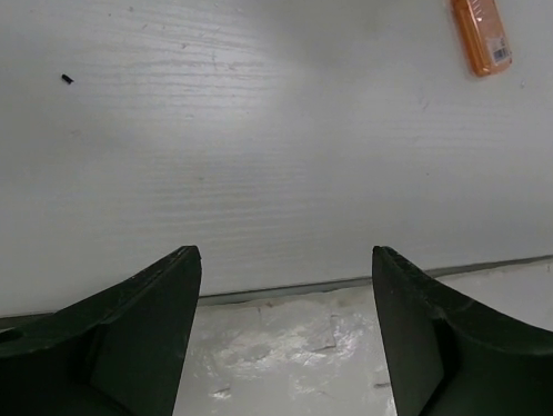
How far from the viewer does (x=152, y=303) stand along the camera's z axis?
108 millimetres

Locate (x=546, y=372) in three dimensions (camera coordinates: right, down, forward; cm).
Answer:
(2.9, 1.7, 4.4)

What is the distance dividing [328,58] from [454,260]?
0.141 m

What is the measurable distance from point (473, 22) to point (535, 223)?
138mm

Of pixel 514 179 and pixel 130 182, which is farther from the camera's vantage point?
pixel 514 179

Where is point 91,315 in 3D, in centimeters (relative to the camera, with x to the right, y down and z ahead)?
(-3.7, 2.2, 9.0)

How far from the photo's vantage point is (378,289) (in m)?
0.138

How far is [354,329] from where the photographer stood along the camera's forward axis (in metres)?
0.230

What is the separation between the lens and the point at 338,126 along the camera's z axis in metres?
0.224

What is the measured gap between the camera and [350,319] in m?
0.229

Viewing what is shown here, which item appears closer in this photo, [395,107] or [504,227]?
[395,107]

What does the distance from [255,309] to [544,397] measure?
16.8 cm

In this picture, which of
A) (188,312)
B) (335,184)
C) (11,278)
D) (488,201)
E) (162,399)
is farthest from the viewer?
(488,201)

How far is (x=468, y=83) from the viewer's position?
0.843ft

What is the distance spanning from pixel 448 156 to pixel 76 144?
0.648 ft

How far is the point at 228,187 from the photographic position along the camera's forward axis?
204 mm

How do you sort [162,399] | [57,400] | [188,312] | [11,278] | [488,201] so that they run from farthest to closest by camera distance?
1. [488,201]
2. [11,278]
3. [188,312]
4. [162,399]
5. [57,400]

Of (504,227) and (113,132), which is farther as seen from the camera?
(504,227)

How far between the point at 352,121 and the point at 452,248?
101 mm

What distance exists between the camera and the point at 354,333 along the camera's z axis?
0.230 m

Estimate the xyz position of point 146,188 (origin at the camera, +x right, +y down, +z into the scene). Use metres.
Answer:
(-0.056, -0.008, 0.190)

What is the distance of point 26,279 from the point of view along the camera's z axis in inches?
6.88

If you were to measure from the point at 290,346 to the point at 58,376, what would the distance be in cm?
15.9
